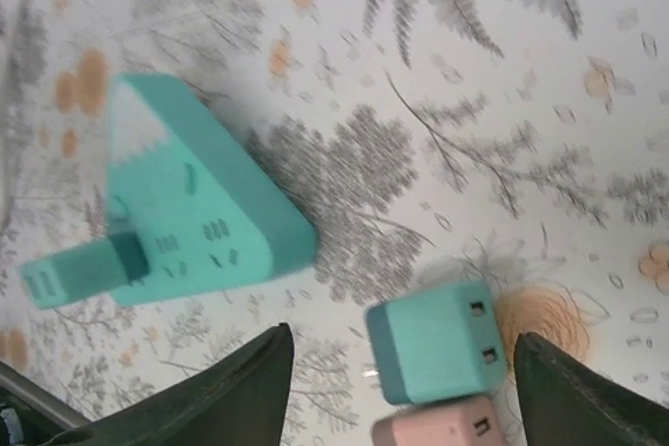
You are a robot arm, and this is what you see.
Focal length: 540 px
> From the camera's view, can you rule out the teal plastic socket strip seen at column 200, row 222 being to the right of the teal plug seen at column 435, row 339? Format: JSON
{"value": "yes"}
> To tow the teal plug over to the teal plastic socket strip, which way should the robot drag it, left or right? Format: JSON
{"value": "left"}
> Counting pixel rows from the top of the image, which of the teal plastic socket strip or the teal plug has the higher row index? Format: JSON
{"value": "the teal plug"}
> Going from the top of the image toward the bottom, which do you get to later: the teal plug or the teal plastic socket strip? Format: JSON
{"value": "the teal plug"}
